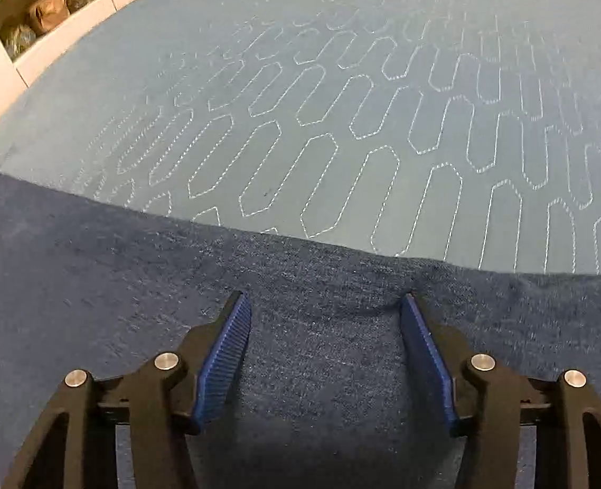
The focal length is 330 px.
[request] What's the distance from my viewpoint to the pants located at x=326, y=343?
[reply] 11.5 cm
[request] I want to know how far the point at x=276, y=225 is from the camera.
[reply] 13.6 cm
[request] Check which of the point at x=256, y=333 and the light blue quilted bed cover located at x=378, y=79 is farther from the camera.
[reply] the light blue quilted bed cover located at x=378, y=79
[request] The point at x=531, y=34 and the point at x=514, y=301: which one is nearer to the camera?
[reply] the point at x=514, y=301
